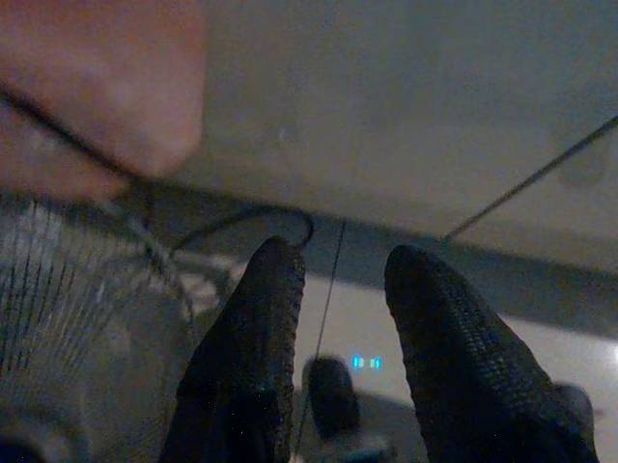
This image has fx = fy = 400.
What's the distance to point column 115, row 124 from the camera position?
[a] 10.7 cm
[b] 16.0 cm
[c] 24.1 cm
[b]
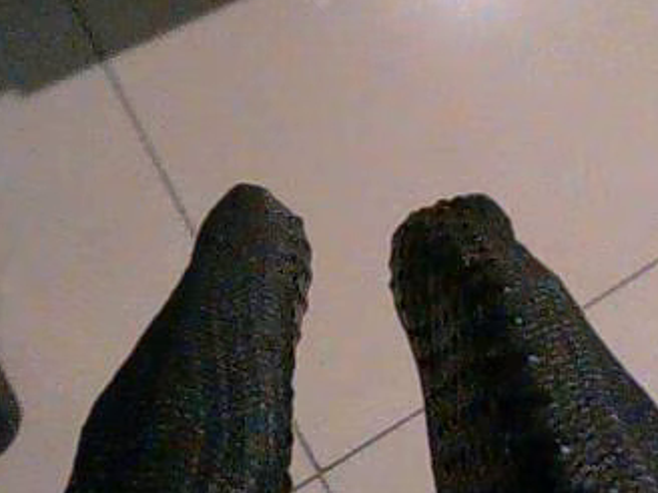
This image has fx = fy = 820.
What's the distance to point column 488, row 437 from the camera position?
[a] 9.9 cm
[b] 7.0 cm
[b]
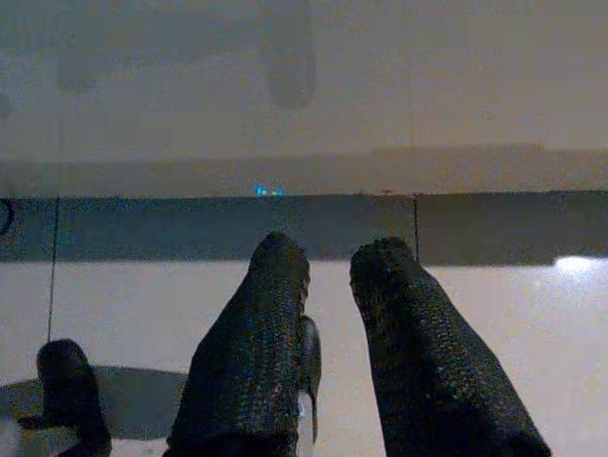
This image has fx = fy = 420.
What's the distance to point column 277, row 93 from the camera position?
[a] 13.0 cm
[b] 49.5 cm
[c] 96.7 cm
[d] 25.3 cm
[d]
